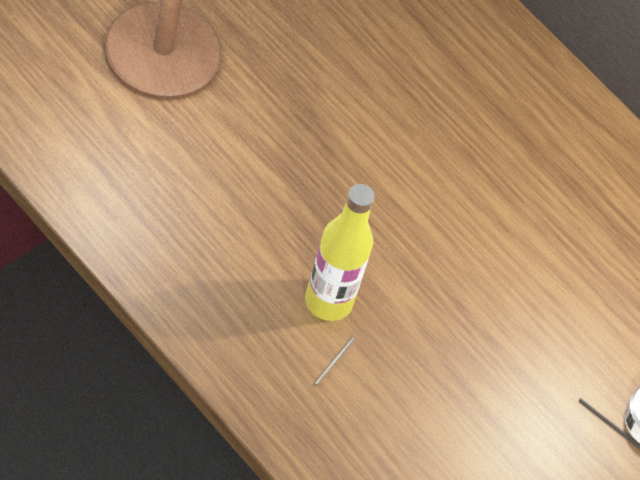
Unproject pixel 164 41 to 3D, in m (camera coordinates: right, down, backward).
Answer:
(-0.198, -0.252, -3.335)

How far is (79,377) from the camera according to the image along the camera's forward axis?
4.118m

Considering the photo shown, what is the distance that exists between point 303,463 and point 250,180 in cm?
40.3

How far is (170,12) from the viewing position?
3.286m

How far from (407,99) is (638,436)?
21.80 inches

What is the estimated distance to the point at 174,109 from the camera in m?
3.332

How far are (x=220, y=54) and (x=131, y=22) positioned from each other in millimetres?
122

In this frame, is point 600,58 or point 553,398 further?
point 600,58

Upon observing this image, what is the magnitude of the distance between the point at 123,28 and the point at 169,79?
3.81 inches

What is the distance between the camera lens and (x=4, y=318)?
13.633 feet

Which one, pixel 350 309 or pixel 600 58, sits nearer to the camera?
pixel 350 309

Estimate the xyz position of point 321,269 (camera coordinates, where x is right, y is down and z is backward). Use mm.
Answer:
(2, 35, -3123)

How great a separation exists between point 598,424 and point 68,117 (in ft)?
2.509

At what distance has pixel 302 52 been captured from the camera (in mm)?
3415

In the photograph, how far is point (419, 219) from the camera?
330.0 cm

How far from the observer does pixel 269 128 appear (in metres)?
3.340

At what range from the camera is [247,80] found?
11.077ft

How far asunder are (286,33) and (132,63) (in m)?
0.217

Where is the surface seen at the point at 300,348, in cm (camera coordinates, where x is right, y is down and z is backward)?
(-2.4, 13.1, -316.8)

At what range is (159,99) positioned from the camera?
3.337 m
